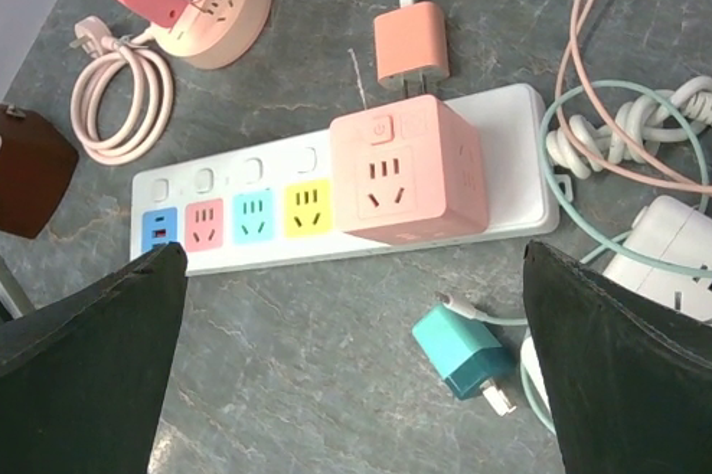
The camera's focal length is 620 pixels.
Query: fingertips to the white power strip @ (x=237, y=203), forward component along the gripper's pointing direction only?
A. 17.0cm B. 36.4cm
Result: A
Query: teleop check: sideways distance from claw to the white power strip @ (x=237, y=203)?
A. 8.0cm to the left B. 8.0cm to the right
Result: A
